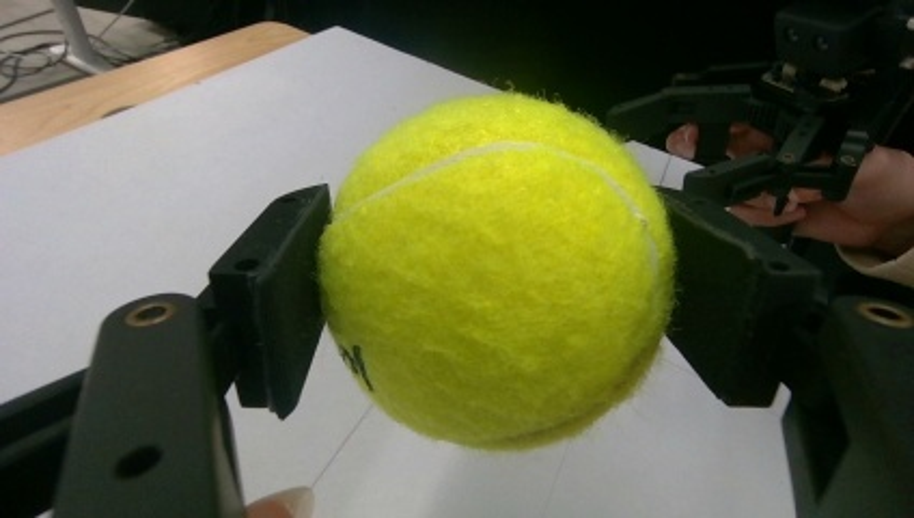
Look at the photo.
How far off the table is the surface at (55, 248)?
0.000 metres
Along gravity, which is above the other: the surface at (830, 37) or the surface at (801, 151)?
the surface at (830, 37)
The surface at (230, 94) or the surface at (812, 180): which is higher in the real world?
the surface at (812, 180)
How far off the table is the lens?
0.210 metres
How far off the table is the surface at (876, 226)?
0.073 metres
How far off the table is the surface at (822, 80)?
0.143 metres
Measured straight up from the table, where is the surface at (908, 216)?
0.086 metres
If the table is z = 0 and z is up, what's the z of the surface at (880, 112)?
0.140 metres
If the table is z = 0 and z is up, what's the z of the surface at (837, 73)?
0.150 metres
